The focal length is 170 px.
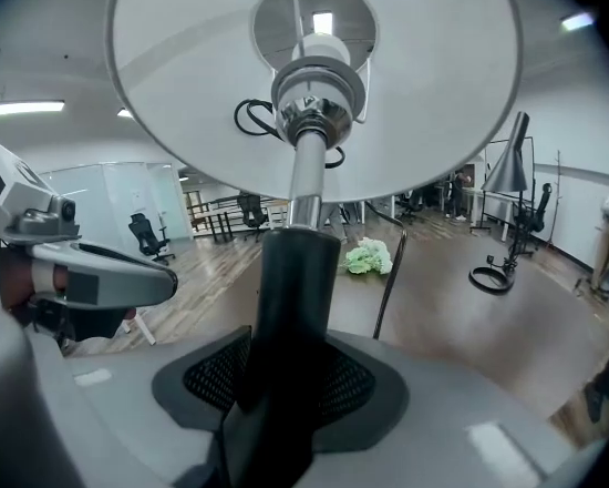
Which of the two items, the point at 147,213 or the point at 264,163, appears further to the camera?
the point at 147,213

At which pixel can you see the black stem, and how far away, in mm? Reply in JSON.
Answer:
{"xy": [293, 290], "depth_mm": 71}

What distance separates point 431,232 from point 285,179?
355.3 cm

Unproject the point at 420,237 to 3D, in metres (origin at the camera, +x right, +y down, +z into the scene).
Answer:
(1.987, -0.113, 2.622)

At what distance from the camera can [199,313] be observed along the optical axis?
143.0 cm

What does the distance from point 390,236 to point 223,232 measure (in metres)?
3.561

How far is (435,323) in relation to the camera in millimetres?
298

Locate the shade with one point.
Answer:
(420, 90)

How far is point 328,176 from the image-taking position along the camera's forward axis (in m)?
0.152

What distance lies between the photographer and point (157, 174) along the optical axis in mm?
3299

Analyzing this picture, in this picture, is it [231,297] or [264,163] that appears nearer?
[264,163]

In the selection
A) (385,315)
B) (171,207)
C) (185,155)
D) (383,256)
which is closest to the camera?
(185,155)

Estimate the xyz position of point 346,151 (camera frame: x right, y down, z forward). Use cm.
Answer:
(3.9, -8.4, 14.1)

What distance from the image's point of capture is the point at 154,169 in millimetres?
3207

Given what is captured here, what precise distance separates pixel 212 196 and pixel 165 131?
5.176 m

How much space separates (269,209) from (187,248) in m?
2.354

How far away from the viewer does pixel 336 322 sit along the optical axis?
0.350 m

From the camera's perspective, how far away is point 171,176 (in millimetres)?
3557

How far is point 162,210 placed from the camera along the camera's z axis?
3.565 meters
